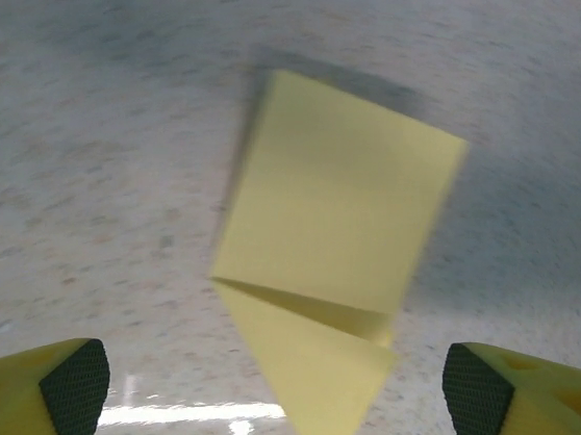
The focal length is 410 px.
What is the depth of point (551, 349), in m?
0.299
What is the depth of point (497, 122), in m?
0.251
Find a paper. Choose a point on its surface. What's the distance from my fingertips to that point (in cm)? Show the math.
Where the fingertips would meet: at (275, 360), depth ~ 9.3 cm
Paper: at (347, 178), depth ~ 18.0 cm
Forward = object depth - fingertip depth = 18.0 - 9.3 = 8.7 cm
Right of the fingertips ~ 3.3 cm
Down from the fingertips ~ -4.9 cm
Total distance = sqrt(forward**2 + right**2 + down**2) = sqrt(8.7**2 + 3.3**2 + (-4.9)**2) = 10.5 cm
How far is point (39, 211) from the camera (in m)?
0.154
